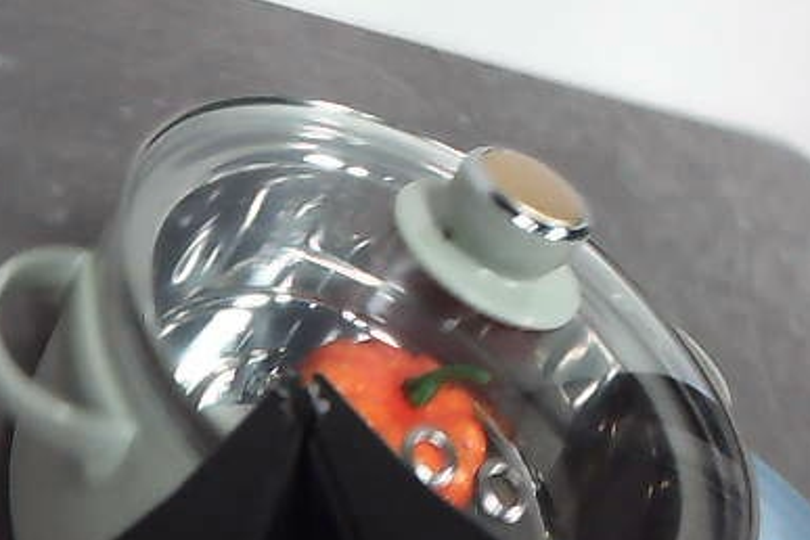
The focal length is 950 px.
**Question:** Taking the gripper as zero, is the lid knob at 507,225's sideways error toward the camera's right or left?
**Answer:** right

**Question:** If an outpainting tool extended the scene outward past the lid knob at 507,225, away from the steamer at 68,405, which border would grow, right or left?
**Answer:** right

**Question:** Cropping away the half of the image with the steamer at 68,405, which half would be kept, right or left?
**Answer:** right

